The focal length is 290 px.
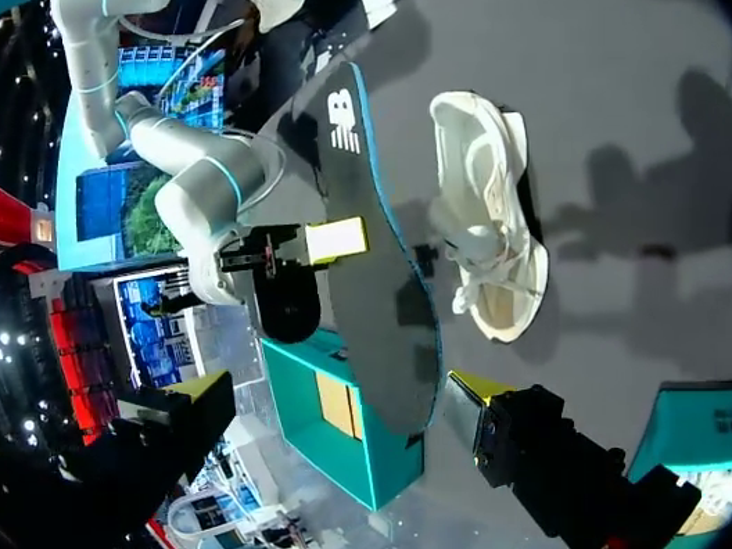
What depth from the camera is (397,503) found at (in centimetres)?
59.8

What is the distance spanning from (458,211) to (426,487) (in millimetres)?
579

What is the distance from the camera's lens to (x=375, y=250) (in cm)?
17.8

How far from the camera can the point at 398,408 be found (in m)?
0.177

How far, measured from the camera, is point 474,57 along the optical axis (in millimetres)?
306

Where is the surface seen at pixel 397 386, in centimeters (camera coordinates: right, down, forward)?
(2.0, 7.1, 17.6)

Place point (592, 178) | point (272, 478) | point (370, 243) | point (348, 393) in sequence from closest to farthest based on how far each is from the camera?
1. point (370, 243)
2. point (592, 178)
3. point (348, 393)
4. point (272, 478)

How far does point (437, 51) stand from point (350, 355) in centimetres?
43.8

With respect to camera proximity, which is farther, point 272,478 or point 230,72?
point 272,478

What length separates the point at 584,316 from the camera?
276 mm

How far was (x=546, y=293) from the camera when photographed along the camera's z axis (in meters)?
0.312

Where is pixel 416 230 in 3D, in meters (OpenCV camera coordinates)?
(0.079, -0.068, 0.452)

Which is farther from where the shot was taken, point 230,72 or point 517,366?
point 230,72

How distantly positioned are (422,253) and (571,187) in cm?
24.8

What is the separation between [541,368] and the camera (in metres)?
0.325

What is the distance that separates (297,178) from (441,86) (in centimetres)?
43.6

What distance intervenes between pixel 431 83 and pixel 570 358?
16.93 inches

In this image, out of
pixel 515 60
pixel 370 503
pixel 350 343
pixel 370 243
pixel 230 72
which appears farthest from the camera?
pixel 230 72

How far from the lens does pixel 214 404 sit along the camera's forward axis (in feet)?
0.294

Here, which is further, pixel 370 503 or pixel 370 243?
pixel 370 503

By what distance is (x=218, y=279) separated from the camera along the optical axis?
1.016 feet

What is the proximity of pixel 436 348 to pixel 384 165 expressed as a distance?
395mm

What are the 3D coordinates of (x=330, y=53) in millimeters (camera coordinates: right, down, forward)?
(-222, -1528, 1599)
